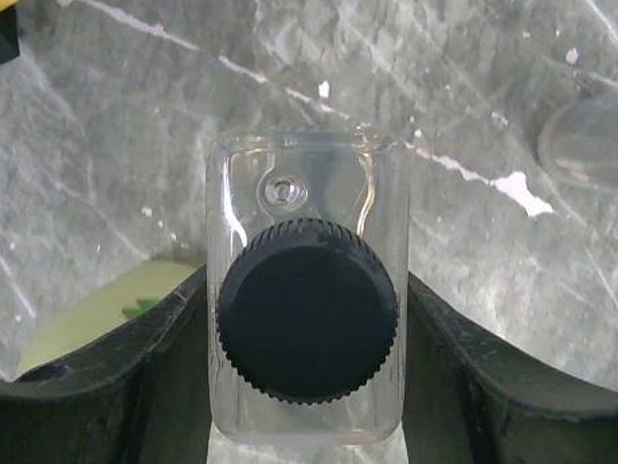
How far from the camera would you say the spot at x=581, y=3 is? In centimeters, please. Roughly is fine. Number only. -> 29
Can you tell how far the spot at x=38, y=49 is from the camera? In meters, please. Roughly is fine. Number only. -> 0.31
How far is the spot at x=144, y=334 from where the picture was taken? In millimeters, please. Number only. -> 95
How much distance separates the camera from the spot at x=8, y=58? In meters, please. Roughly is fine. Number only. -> 0.29
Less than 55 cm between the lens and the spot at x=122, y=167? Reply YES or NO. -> YES
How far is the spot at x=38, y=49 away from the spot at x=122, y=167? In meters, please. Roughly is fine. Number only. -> 0.09
